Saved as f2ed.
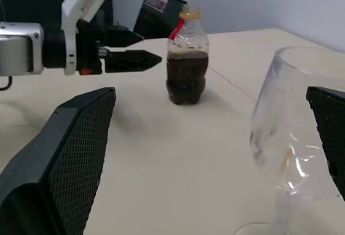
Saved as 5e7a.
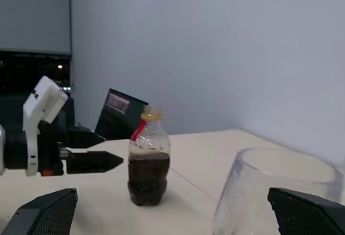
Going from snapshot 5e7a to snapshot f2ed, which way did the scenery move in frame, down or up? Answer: up
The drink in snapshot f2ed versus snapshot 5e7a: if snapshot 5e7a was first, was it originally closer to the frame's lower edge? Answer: yes
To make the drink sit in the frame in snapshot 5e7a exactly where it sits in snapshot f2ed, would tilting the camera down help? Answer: yes
